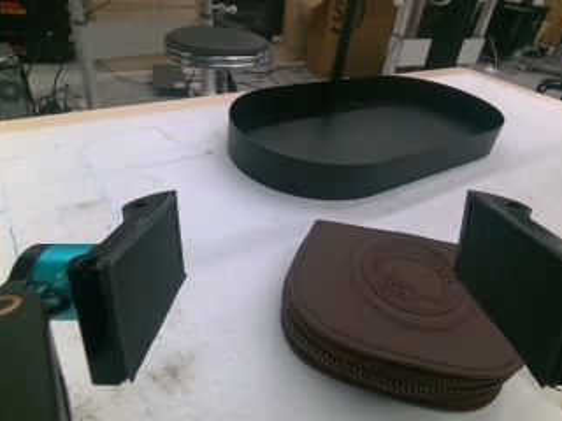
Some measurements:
> whats closer to the camera the pouch near (406, 320) or the point at (545, 48)
the pouch near (406, 320)
> Could you tell me how far apart the pouch near (406, 320) and the point at (60, 167) really are?
9.8 inches
> how far is the point at (246, 178) from the point at (545, 48) in real life
158.1 inches
> please estimate depth for the point at (222, 116)
14.9 inches
> Estimate the real-world distance between the point at (127, 397) and the point at (106, 102).
76.1 inches
> Report the depth value at the point at (60, 167).
10.7 inches
